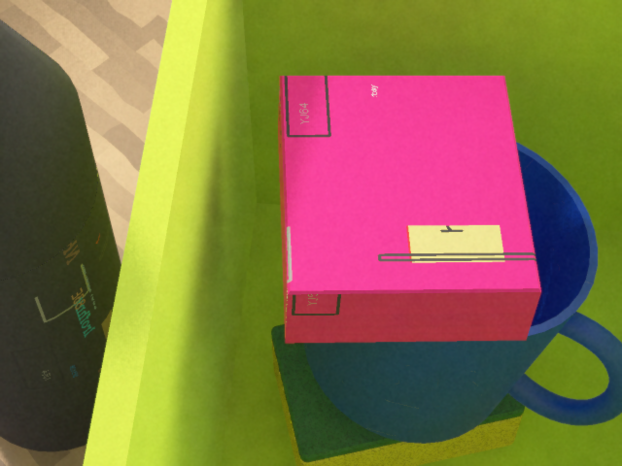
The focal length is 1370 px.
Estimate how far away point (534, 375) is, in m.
0.597
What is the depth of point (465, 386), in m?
0.488
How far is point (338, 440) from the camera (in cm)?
54.2
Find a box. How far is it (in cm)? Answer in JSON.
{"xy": [402, 211], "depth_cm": 43.3}
